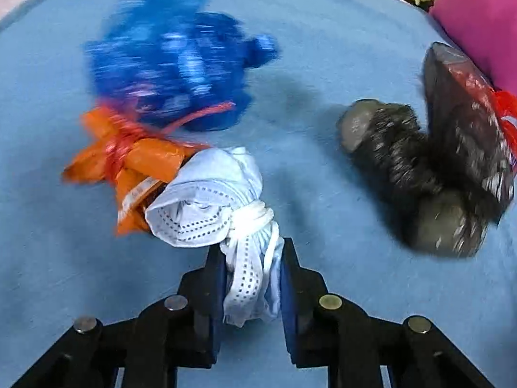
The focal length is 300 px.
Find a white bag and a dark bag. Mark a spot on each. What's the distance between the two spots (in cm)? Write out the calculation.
White bag: at (201, 207), depth ≈ 10.5 cm
Dark bag: at (441, 168), depth ≈ 14.3 cm
Difference in the image plane ≈ 12.9 cm
Depth difference = 14.3 − 10.5 = 3.8 cm
Distance = √(difference in the image plane² + depth difference²) = √(12.9² + 3.8²) = 13.4 cm
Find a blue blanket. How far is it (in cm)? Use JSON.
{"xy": [8, 250], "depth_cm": 11.1}
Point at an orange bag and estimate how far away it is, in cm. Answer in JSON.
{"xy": [124, 159], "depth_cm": 12.2}
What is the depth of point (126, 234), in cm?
13.2
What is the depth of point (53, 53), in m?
0.193
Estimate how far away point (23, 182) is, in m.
0.132
